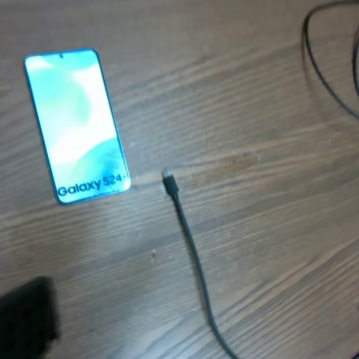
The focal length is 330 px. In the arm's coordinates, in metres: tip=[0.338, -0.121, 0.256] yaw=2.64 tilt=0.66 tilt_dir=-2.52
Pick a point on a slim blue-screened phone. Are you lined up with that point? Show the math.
Slim blue-screened phone: pixel (77, 125)
Going straight down, the gripper lands at: (122, 240)
Error right in the image ≈ -0.052 m
Error up in the image ≈ 0.118 m
Image right, in the arm's axes = (cos(yaw), sin(yaw)) = (cos(2.64), sin(2.64)) = (-0.877, 0.481)
Image up, in the arm's axes = (-sin(yaw), cos(yaw)) = (-0.481, -0.877)
Move = error right × image right + error up × image up = -0.052 × (-0.877, 0.481) + 0.118 × (-0.481, -0.877) = (-0.011, -0.128) m
Goal = tip + move = (0.338, -0.121) + (-0.011, -0.128) = (0.327, -0.249) m
Distance to move = √((-0.011)² + (-0.128)²) = 0.128 m
Lined up (within 0.02 m)? 0.128 ≥ 0.02, so no
